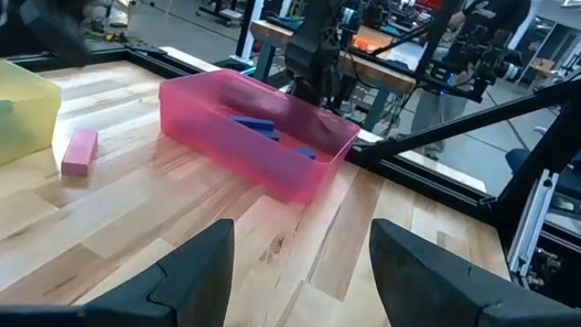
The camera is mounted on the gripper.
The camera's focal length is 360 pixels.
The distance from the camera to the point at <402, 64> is 181 cm.
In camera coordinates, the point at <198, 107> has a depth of 45 cm.
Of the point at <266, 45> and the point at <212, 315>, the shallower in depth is the point at <212, 315>.
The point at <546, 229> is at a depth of 61 cm.
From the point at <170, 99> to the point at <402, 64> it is 157 cm.
